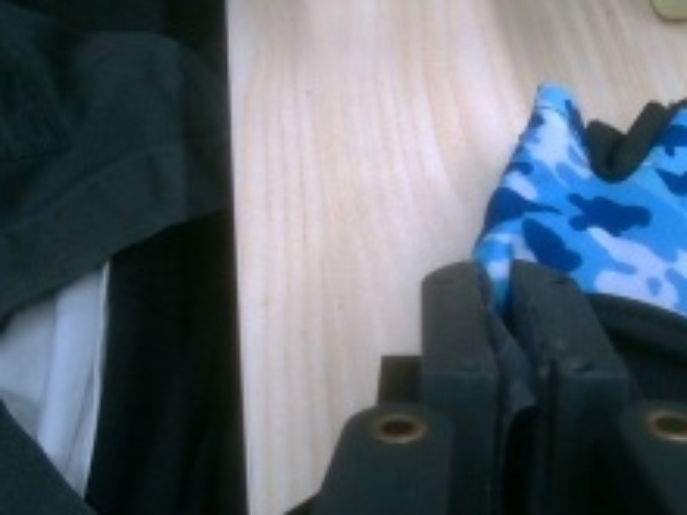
What's the camera depth reading for the surface at (1, 117)?
10.5 inches
Which lies at the greater depth: the surface at (266, 79) or the surface at (151, 307)?
The surface at (151, 307)
Say the depth of the surface at (357, 241).
6.1 inches
